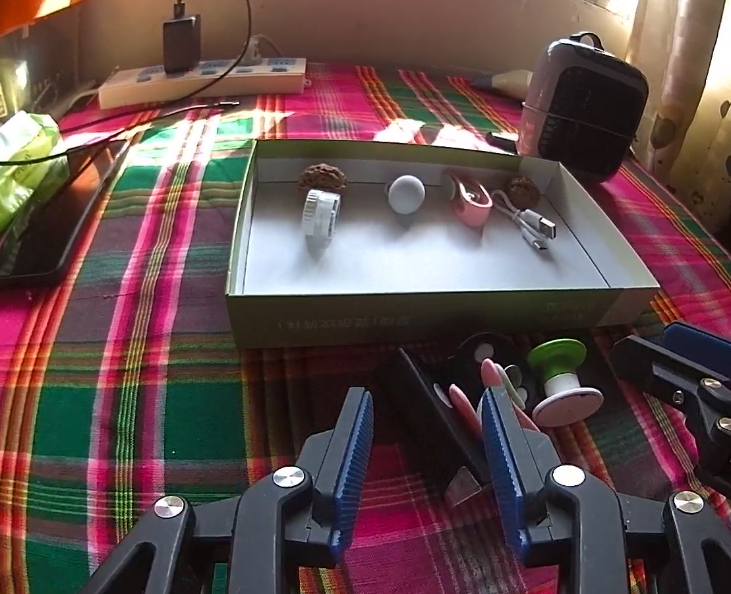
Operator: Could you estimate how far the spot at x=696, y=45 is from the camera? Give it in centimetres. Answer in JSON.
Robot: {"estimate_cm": 32}
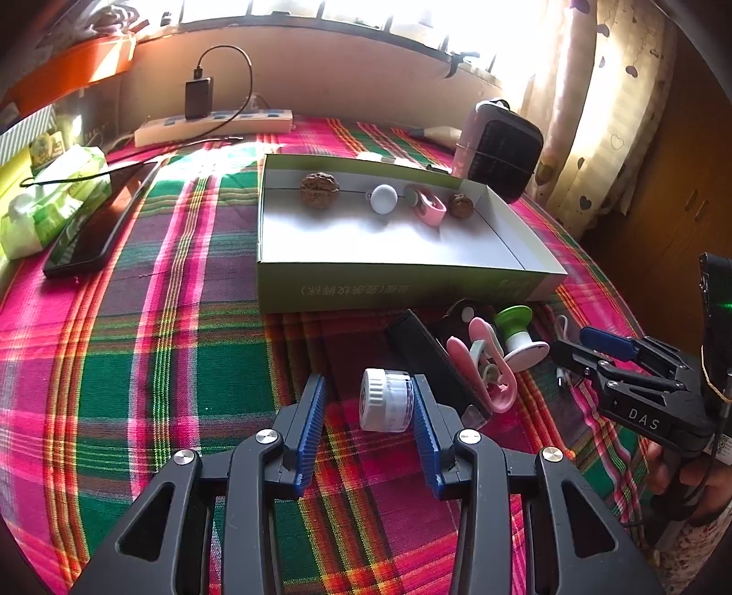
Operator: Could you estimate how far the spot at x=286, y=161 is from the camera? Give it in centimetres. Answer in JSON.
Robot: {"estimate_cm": 21}
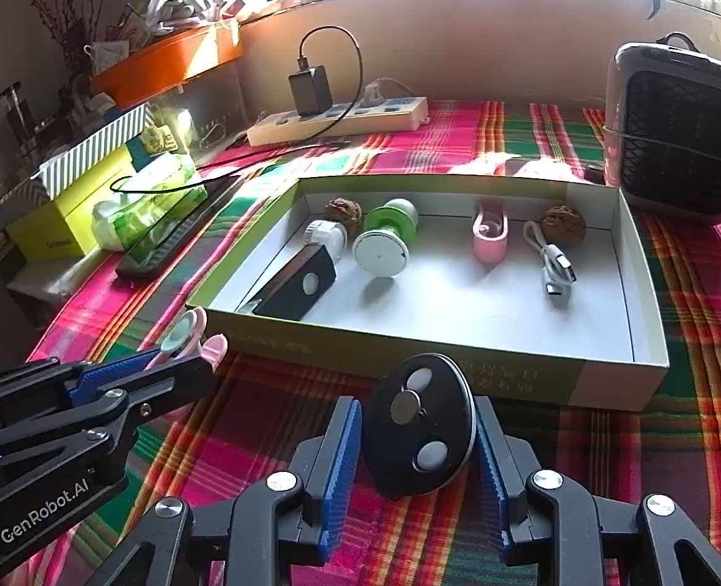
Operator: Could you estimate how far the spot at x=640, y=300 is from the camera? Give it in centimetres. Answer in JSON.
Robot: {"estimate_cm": 15}
